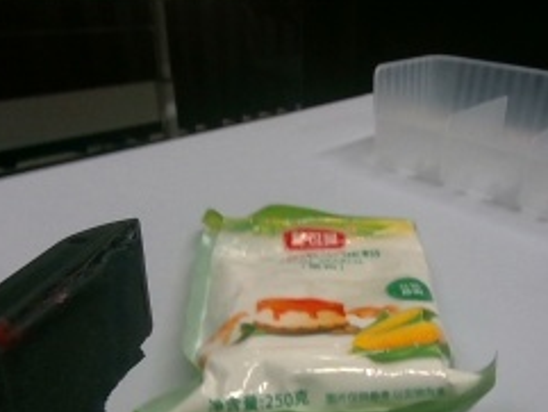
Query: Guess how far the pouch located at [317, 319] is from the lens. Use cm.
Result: Roughly 22 centimeters.
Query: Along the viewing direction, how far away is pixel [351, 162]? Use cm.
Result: Roughly 50 centimeters.
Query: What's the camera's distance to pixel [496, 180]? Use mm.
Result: Roughly 398 millimeters.
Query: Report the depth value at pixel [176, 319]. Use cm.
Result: Roughly 28 centimeters.
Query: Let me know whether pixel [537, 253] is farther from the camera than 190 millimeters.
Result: Yes.
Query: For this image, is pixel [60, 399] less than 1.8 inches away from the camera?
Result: No.
